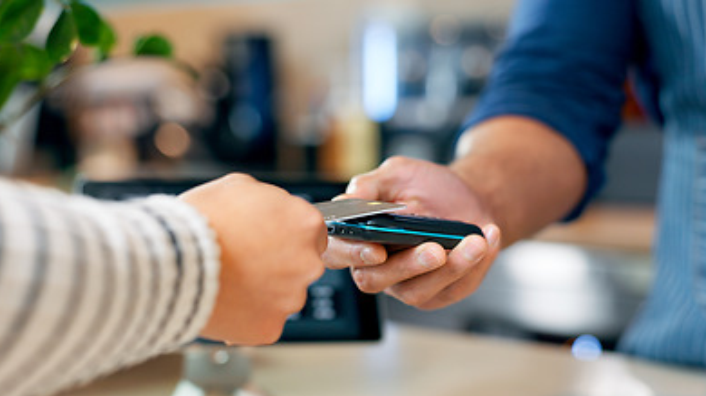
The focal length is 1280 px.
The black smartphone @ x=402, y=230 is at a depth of 103.8 centimeters.
